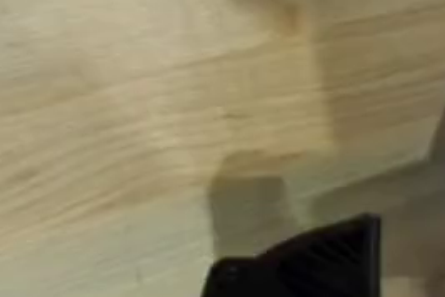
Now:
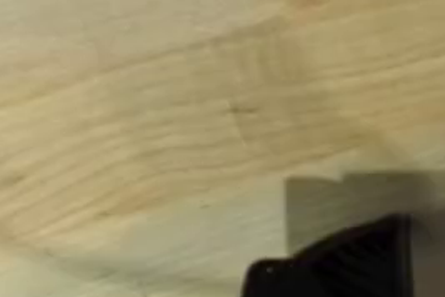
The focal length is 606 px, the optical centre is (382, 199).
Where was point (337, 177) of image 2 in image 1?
[312, 172]
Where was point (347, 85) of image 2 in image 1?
[319, 98]
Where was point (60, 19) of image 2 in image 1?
[83, 37]
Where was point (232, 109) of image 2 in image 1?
[226, 115]
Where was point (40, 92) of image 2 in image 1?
[60, 98]
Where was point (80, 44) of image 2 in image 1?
[99, 58]
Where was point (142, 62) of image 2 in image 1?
[152, 75]
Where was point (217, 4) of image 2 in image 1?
[218, 30]
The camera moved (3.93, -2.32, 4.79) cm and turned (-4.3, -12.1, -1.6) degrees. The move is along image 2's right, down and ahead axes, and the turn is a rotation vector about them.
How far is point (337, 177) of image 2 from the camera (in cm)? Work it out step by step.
In image 1: (312, 172)
Lens distortion: small
Without the rotation = (312, 172) rotated by (4.3, 12.1, 1.6) degrees = (442, 126)
Shift in x = 442 - 337 = 105 px
Pixels from centre = 442 - 382 = 60 px
Depth = (focal length * move right - pixels from centre * move ahead) / shift = (606 * 3.93 - 60 * 4.79) / 105 = (2381.58 - 287.4) / 105 = 2094.18 / 105 = 19.9 cm
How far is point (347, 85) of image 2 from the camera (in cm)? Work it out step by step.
In image 1: (319, 98)
Lens distortion: small
Without the rotation = (319, 98) rotated by (4.3, 12.1, 1.6) degrees = (451, 50)
Shift in x = 451 - 347 = 104 px
Pixels from centre = 451 - 382 = 69 px
Depth = (focal length * move right - pixels from centre * move ahead) / shift = (606 * 3.93 - 69 * 4.79) / 104 = (2381.58 - 330.51) / 104 = 2051.07 / 104 = 19.7 cm
